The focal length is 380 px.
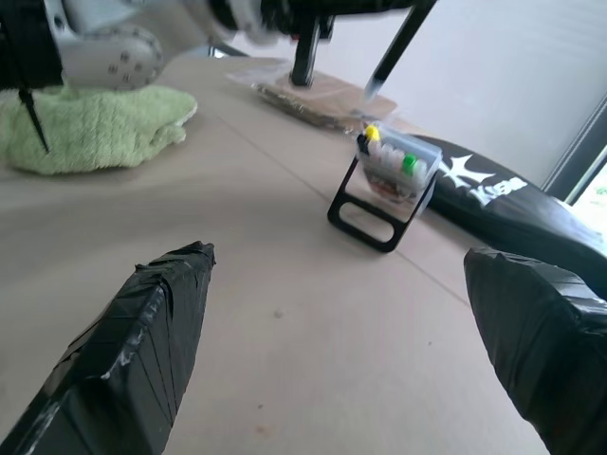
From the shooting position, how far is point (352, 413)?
0.214 m

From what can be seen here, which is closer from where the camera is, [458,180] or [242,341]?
[242,341]

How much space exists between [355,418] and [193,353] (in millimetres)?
158

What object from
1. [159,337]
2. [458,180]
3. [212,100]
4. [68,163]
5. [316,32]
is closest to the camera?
[159,337]

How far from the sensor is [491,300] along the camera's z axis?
0.087 m

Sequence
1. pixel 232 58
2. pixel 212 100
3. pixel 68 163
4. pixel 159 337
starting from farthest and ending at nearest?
pixel 232 58, pixel 212 100, pixel 68 163, pixel 159 337

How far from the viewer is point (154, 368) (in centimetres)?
6.5

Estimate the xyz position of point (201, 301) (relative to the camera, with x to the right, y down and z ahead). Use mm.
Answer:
(-24, 19, 93)

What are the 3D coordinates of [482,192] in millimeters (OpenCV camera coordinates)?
(196, -37, 395)

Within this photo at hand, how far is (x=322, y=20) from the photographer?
233 millimetres

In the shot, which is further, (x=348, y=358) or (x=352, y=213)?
(x=352, y=213)

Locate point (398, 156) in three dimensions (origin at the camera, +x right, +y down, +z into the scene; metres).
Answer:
(0.079, -0.056, 0.294)

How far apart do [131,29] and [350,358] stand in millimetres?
249

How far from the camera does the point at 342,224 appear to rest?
342 mm

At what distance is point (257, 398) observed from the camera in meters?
0.209

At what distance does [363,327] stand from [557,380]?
0.205m

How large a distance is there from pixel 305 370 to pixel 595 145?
0.630m

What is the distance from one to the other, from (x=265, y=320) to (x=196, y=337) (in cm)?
16.6

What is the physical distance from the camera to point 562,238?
341 mm

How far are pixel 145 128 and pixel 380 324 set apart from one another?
0.280m

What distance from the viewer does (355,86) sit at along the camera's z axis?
0.608 m

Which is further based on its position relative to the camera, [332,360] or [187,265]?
[332,360]

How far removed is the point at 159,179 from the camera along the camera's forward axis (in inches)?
13.95
